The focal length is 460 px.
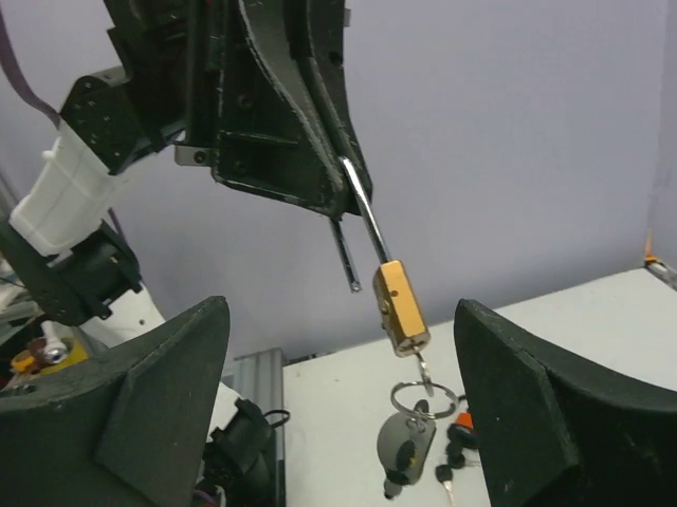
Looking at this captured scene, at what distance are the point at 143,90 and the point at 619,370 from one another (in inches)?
27.87

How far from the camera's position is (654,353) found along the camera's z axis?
2.200 ft

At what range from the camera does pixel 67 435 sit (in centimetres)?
6.5

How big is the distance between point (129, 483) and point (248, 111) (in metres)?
0.17

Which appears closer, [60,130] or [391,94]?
[60,130]

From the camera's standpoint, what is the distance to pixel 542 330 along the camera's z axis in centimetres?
76.9

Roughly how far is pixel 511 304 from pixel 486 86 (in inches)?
16.93

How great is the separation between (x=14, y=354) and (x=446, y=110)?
1.39 m

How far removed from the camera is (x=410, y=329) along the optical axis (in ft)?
0.47

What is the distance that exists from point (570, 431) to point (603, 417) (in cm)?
1.1

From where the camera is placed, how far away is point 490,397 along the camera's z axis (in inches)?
4.42

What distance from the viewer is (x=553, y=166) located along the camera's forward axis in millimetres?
775

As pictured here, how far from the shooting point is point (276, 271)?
2.643 ft

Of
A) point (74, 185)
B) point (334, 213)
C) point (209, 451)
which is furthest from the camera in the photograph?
point (209, 451)

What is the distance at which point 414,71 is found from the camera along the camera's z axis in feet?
2.21

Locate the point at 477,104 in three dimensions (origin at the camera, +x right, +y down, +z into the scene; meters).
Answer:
(0.217, -0.234, 0.709)

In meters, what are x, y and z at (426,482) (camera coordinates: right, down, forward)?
(0.114, 0.295, 0.586)

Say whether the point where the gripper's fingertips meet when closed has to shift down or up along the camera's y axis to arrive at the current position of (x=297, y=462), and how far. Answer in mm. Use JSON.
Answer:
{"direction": "down", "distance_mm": 283}

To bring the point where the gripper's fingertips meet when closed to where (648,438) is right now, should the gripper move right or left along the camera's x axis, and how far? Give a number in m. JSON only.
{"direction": "right", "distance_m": 0.036}

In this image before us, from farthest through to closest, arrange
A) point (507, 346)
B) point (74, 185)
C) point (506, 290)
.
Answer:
point (506, 290) > point (74, 185) > point (507, 346)

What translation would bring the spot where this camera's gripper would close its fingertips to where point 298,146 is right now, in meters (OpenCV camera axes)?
(-0.017, -0.062, 0.040)

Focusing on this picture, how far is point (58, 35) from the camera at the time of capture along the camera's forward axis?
1.928 ft

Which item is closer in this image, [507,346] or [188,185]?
[507,346]

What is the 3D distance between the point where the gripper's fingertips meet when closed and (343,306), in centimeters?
71.3

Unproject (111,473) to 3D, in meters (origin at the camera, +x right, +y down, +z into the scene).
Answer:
(-0.038, 0.037, 0.077)

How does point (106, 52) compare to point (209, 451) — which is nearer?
point (209, 451)

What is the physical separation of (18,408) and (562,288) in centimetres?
97.4
